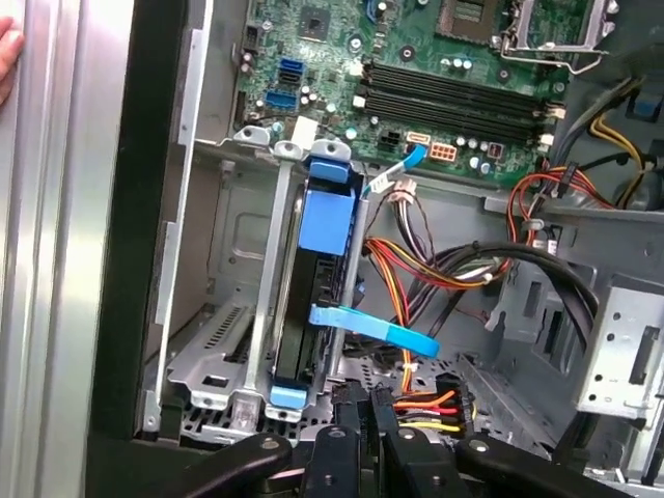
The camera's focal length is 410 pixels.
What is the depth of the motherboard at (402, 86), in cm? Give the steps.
Actual span ≈ 24.7 cm
Edge pixels: (239, 76), (563, 97)
Apparent span = √((563 - 239)² + (97 - 76)²) = 325 px
Distance from the camera = focal length × actual span / apparent span = 410 × 24.7 / 325 = 31.2 cm
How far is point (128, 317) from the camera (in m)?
0.169
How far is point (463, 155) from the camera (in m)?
0.316
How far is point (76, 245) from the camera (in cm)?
33.9
